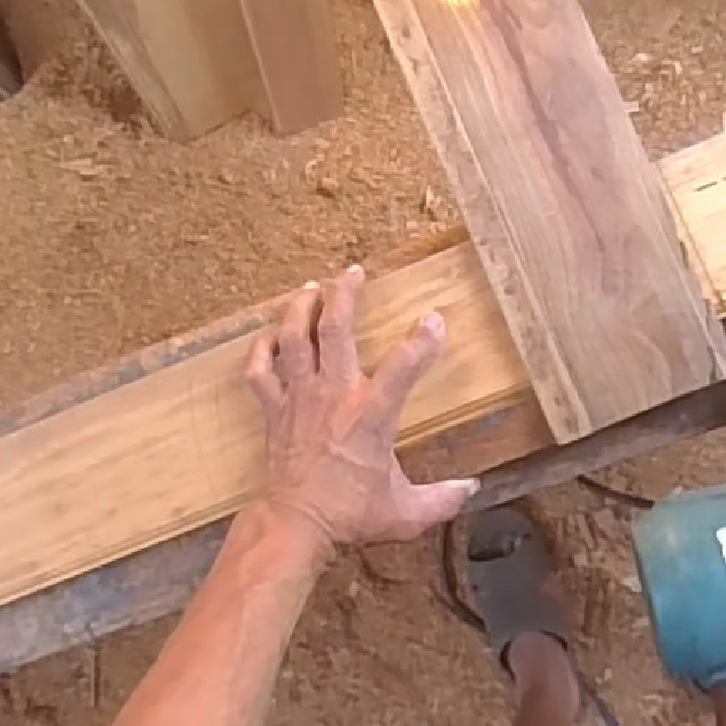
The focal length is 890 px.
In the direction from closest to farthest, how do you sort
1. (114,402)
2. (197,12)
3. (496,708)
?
(114,402) < (197,12) < (496,708)

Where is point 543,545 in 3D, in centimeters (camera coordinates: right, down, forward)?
(24.2, 23.7, 120.4)

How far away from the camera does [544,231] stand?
1.751 feet

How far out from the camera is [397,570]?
4.152 ft

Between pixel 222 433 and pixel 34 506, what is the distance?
0.452ft

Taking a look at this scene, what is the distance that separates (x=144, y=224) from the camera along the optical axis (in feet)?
3.303

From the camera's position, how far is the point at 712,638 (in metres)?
0.418

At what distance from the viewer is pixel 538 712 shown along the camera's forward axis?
104.2 centimetres

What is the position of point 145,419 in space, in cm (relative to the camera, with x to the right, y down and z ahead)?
(-14.3, 3.4, 61.2)

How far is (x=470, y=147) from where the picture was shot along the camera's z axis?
21.18 inches

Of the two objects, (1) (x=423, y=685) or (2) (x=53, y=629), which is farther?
(1) (x=423, y=685)

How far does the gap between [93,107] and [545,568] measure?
0.808m

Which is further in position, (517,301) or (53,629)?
(53,629)

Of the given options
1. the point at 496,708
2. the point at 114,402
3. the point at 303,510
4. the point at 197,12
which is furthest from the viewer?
the point at 496,708

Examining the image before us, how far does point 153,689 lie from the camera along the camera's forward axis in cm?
44.1

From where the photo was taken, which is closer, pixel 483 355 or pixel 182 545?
pixel 483 355

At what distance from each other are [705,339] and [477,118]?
0.193 metres

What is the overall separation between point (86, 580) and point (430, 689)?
0.719 metres

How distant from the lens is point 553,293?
1.766 feet

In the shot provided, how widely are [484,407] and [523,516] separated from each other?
682 millimetres

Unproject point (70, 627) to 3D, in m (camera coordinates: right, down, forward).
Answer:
(-0.203, 0.181, 0.671)

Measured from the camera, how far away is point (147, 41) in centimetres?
87.4

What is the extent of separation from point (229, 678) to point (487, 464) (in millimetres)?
201
